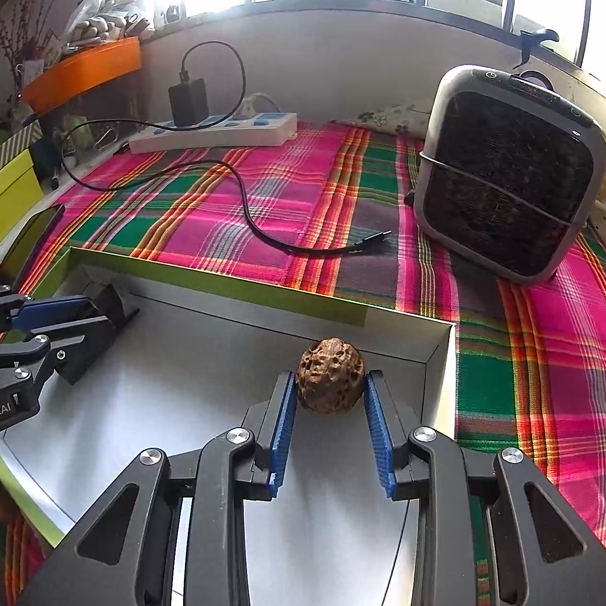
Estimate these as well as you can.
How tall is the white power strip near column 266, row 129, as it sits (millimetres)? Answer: It stands 26 millimetres high.
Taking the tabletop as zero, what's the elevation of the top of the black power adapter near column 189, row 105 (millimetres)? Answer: It reaches 88 millimetres.
